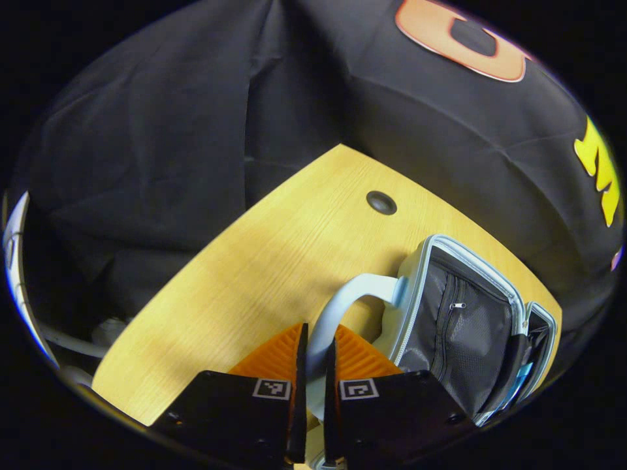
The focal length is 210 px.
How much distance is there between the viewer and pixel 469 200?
33.8 cm

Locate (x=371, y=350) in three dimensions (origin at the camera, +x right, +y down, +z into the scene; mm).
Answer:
(33, 75, 98)

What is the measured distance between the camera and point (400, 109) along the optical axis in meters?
0.28

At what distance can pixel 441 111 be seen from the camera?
24.4cm

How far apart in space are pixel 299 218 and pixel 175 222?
451mm

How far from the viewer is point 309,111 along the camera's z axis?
1.165 ft

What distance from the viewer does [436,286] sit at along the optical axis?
202 millimetres

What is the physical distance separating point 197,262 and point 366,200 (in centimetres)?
24.5

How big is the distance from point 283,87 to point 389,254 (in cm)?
40.7

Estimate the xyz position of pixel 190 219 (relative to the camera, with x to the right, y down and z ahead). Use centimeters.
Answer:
(-34.9, -5.0, 51.2)

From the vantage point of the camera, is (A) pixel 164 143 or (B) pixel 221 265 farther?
(A) pixel 164 143

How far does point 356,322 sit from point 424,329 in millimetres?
75

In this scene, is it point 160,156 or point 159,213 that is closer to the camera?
point 160,156

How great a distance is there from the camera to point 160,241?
1.719ft

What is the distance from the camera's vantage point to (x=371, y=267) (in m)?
0.23

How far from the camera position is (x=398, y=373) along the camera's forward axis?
0.07 m

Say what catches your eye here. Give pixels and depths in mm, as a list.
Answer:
- looped plastic handle [339,307]: 129 mm

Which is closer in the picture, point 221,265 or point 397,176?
point 221,265
